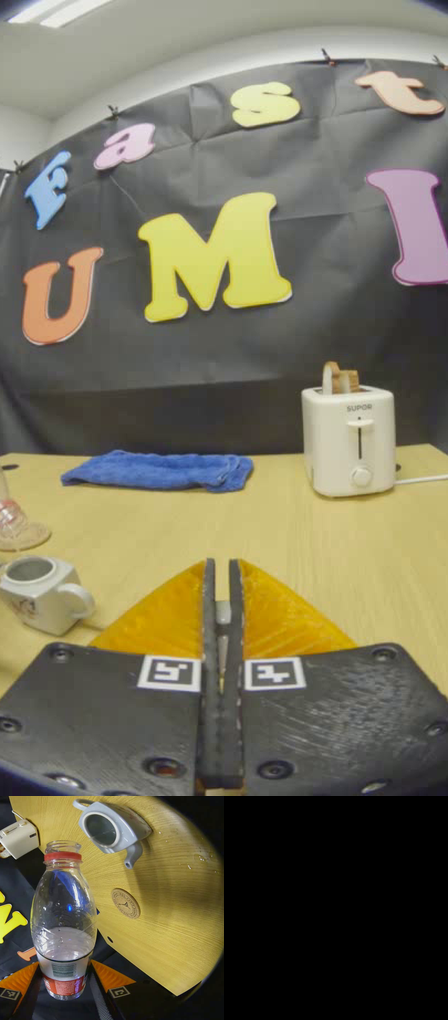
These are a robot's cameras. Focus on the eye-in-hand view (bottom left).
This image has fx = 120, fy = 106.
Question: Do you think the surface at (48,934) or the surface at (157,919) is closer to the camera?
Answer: the surface at (48,934)

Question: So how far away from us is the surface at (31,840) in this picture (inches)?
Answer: 11.1 inches

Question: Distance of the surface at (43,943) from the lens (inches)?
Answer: 3.0 inches

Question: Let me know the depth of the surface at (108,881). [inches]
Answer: 11.9 inches

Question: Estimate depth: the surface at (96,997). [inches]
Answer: 3.1 inches

